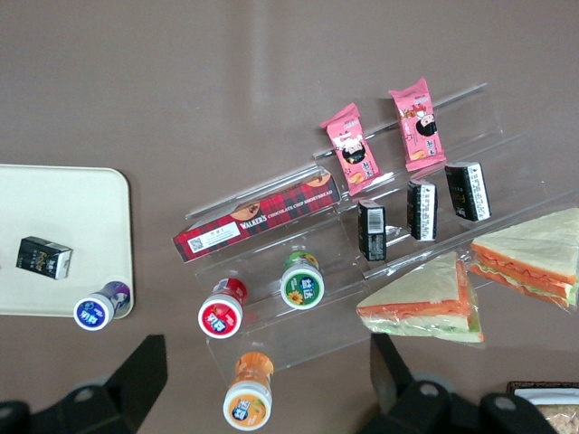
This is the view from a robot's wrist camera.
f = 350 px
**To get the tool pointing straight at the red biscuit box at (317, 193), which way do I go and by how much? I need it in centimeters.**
4.0 centimetres to the right; 4.4 centimetres up

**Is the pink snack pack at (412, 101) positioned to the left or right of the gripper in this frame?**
Right

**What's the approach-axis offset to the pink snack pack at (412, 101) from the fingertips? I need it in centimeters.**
36.3 centimetres

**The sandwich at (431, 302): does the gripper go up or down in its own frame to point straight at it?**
Down

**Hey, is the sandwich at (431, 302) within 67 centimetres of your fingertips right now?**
Yes

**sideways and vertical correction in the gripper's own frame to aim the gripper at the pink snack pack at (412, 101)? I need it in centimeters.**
17.7 centimetres to the right; 17.3 centimetres up

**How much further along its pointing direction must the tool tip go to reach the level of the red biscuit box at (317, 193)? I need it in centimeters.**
32.6 centimetres

